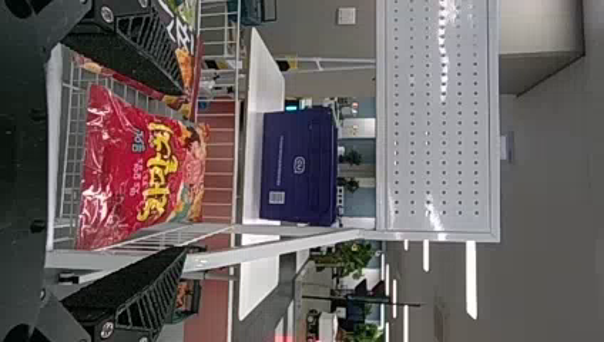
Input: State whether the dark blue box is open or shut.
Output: Shut
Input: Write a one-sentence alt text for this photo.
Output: A sideways view past black gripper fingers shows shiny snack bags in a white wire basket, with a dark blue box on a white shelf beyond.
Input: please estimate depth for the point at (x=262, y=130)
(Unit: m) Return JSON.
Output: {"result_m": 1.45}
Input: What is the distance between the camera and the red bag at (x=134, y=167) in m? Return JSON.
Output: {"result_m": 0.36}
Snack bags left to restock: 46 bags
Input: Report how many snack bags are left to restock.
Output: There are 46 bags left to restock.
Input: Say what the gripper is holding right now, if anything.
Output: Nothing
